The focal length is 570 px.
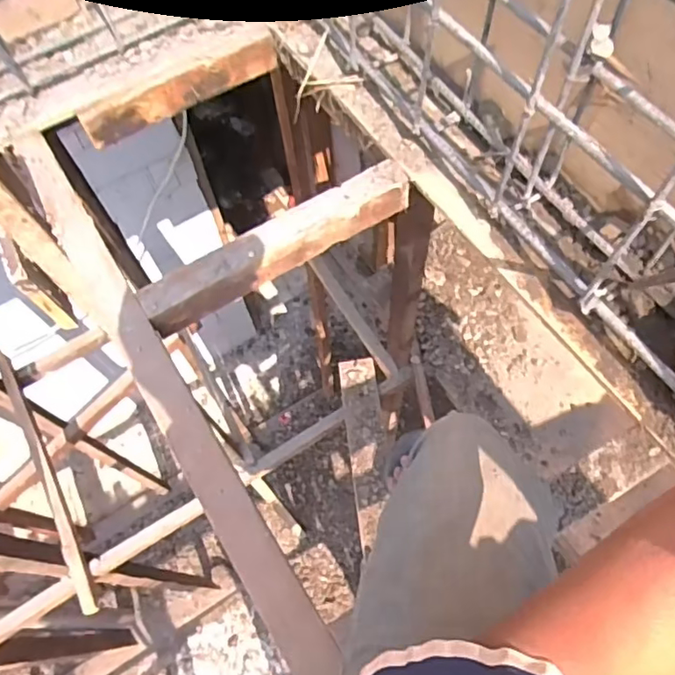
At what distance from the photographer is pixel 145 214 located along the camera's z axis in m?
2.42

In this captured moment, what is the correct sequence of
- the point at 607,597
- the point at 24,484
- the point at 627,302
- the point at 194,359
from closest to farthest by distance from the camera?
the point at 607,597, the point at 627,302, the point at 194,359, the point at 24,484

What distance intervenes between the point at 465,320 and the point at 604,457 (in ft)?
4.08

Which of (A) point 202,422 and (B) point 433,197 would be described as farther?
(B) point 433,197

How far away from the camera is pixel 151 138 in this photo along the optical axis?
2.12m

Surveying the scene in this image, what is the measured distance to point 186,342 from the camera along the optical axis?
1947 mm

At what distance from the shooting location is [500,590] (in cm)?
49.4

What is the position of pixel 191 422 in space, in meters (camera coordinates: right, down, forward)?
(-0.168, 0.098, 0.662)

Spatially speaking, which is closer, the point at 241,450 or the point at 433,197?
the point at 433,197

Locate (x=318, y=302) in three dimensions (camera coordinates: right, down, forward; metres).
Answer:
(-0.085, -0.157, 2.596)

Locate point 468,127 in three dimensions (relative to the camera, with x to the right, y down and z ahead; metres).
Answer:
(0.182, -0.292, 0.799)

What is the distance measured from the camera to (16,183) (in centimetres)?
83.1

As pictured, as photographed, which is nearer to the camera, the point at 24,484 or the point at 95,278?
the point at 95,278

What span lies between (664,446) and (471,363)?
120.4cm

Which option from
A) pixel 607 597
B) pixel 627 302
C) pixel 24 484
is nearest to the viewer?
pixel 607 597

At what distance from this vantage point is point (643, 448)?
625mm

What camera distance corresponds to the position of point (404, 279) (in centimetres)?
141.6

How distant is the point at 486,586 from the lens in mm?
494

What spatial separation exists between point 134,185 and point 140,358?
178.8 cm

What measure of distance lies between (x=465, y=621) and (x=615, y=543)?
0.23 metres

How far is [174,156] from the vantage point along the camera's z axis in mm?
2264

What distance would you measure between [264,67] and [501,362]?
1185mm

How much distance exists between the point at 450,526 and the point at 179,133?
2.01 meters
